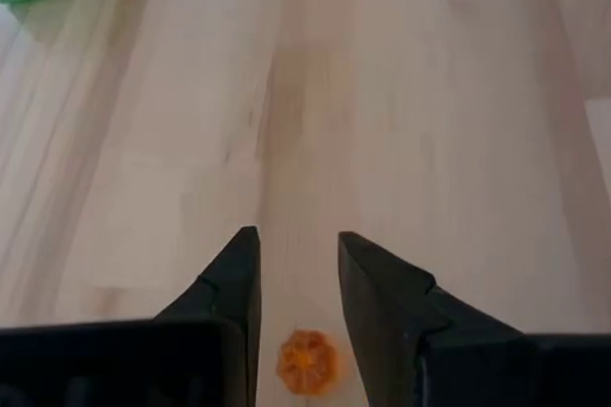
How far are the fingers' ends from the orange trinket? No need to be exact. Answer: 7 cm.
